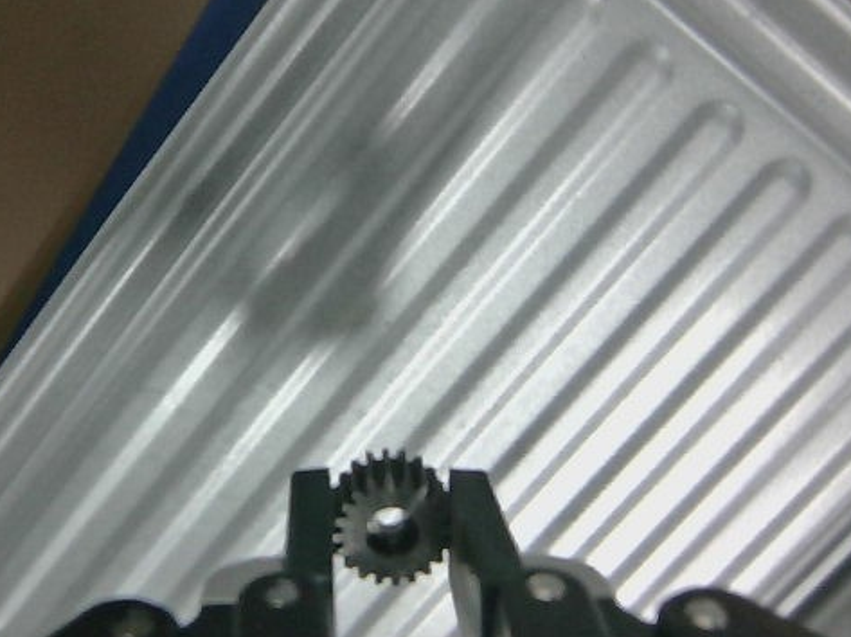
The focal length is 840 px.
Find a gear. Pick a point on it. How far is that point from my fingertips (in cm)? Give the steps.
Where the fingertips would meet: pixel (389, 524), depth ≈ 16.0 cm
Gear: pixel (393, 528), depth ≈ 14.1 cm
Forward = object depth − fingertip depth = 14.1 − 16.0 = -1.9 cm
Right of the fingertips ≈ -0.1 cm
Down from the fingertips ≈ -0.6 cm
Straight-line distance = √(forward² + right² + down²) = √((-1.9)² + (-0.1)² + (-0.6)²) = 2.0 cm
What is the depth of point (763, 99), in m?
0.18
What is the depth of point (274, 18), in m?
0.17
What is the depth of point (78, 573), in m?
0.20
